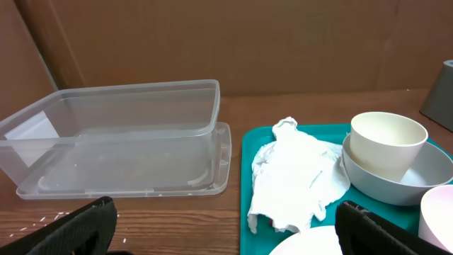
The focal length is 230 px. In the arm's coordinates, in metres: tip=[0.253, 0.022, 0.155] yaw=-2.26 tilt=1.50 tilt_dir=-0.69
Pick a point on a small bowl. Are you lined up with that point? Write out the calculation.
Small bowl: at (440, 219)
Spot straight below the gripper: below the image
Error right in the image ≈ 0.212 m
Error up in the image ≈ 0.090 m
Image right, in the arm's axes = (cos(yaw), sin(yaw)) = (cos(-2.26), sin(-2.26)) = (-0.636, -0.772)
Image up, in the arm's axes = (-sin(yaw), cos(yaw)) = (0.772, -0.636)
Move = error right × image right + error up × image up = 0.212 × (-0.636, -0.772) + 0.090 × (0.772, -0.636) = (-0.065, -0.221) m
Target = tip + move = (0.253, 0.022) + (-0.065, -0.221) = (0.188, -0.199) m
Distance to move = √((-0.065)² + (-0.221)²) = 0.230 m
Lined up (within 0.02 m)? 0.230 ≥ 0.02, so no
